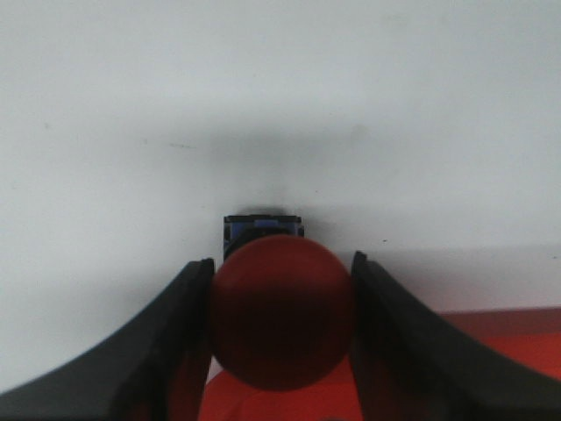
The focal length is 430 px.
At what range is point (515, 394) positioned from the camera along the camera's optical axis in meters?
0.060

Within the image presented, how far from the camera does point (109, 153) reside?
0.188m

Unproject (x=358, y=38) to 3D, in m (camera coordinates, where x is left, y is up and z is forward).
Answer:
(-0.036, 0.072, 0.203)

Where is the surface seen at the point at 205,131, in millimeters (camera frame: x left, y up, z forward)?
(34, 27, 194)

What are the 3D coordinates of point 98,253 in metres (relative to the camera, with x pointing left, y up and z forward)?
(0.079, -0.027, 0.187)

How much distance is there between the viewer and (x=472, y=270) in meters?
0.208

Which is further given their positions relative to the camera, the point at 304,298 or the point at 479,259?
the point at 479,259

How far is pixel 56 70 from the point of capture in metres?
0.185

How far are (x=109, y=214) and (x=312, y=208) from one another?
0.296 ft

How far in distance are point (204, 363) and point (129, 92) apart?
126mm

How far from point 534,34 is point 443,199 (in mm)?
94

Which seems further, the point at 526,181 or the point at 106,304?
the point at 526,181

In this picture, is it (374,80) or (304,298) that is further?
(374,80)

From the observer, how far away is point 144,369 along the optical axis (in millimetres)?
69

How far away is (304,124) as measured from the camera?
200 mm

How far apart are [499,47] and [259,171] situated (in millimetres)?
132

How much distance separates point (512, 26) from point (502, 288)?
128mm

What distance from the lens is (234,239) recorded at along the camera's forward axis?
151 mm

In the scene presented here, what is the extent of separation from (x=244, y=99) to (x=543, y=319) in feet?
0.536

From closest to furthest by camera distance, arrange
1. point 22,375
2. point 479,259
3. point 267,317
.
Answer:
point 267,317 → point 22,375 → point 479,259

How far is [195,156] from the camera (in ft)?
0.633

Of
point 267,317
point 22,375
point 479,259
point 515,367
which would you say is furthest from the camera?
point 479,259

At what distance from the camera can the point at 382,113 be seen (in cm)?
20.5
